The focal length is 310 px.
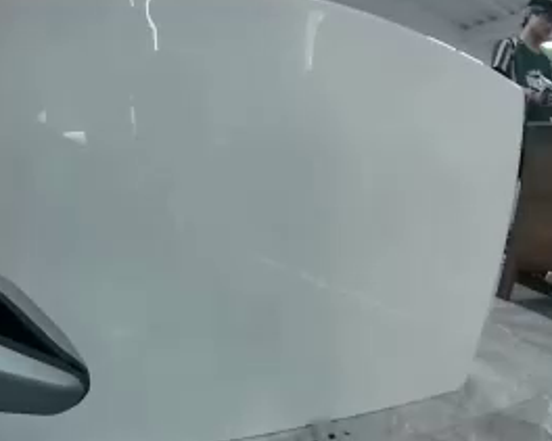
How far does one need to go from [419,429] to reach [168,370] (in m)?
0.414

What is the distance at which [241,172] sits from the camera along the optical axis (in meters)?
0.352

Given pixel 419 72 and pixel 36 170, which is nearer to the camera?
pixel 36 170

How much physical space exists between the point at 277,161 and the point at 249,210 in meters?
0.061

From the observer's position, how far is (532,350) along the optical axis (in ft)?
2.453

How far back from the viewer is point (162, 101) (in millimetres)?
317

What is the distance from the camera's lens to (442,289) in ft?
1.571

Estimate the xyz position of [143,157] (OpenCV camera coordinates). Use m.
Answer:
(-0.131, -0.068, 0.315)

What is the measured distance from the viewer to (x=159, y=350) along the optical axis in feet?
1.102

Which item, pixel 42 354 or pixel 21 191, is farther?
pixel 21 191

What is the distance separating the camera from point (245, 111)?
1.138 ft

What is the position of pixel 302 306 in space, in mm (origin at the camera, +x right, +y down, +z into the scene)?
(35, 108, 395)

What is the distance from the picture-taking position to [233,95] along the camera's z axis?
341 mm

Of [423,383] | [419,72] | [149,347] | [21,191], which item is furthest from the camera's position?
[423,383]

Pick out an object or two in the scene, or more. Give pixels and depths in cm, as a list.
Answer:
- tub [203,205]: 34.2 cm

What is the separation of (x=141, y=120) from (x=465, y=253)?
0.496 metres

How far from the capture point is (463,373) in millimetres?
537

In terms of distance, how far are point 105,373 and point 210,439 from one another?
7.20 inches
